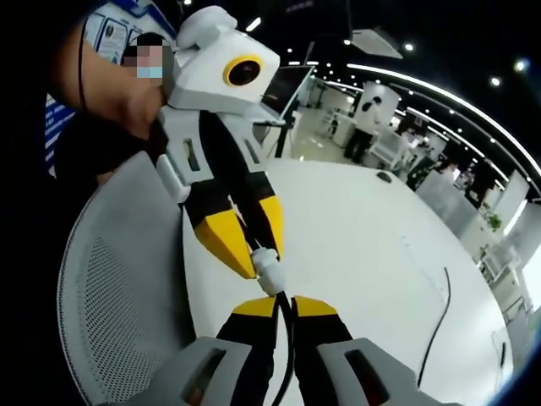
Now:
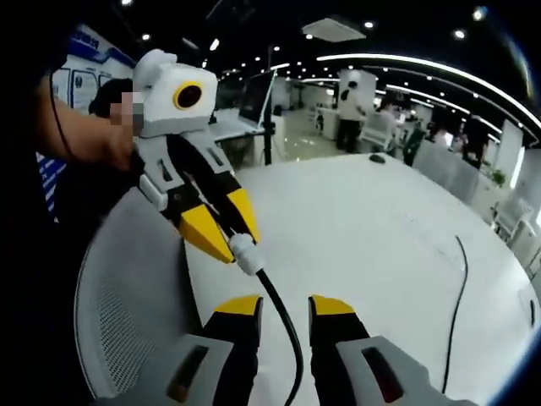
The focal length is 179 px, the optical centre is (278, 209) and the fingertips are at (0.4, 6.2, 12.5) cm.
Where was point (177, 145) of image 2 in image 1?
[211, 126]
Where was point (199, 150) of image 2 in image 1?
[236, 139]
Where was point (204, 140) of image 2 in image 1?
[241, 128]
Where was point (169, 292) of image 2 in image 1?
[160, 276]
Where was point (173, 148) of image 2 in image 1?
[206, 129]
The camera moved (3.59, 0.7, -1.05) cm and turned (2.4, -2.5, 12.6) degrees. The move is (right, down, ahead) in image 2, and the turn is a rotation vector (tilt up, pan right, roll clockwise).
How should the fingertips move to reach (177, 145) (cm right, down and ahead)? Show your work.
Same point in image 1: (211, 126)
Lens distortion: too large to triangulate
Estimated depth ≈ 14.1 cm
Right of the camera ≈ -9.4 cm
Down from the camera ≈ -6.1 cm
Offset = (right, down, depth) - fingertips = (-9.4, -6.1, 14.1) - (0.4, 6.2, 12.5) = (-9.8, -12.3, 1.6) cm
Between the fingers? no
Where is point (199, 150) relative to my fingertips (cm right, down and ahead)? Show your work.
Same point in image 1: (236, 139)
Lens distortion: too large to triangulate
Estimated depth ≈ 14.4 cm
Right of the camera ≈ -7.1 cm
Down from the camera ≈ -5.4 cm
Offset = (right, down, depth) - fingertips = (-7.1, -5.4, 14.4) - (0.4, 6.2, 12.5) = (-7.5, -11.6, 1.9) cm
Between the fingers? no
